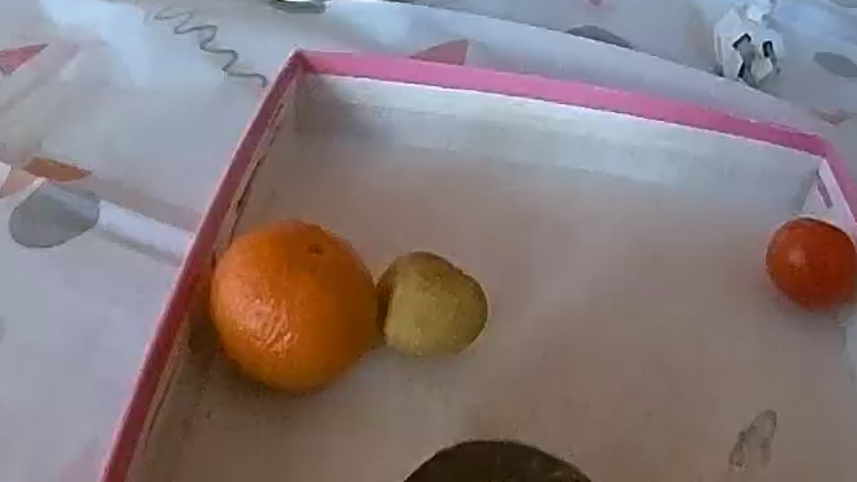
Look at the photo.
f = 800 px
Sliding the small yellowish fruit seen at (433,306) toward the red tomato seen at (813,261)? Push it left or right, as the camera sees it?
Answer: right
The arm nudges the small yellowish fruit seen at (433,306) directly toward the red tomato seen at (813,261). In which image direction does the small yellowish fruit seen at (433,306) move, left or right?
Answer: right
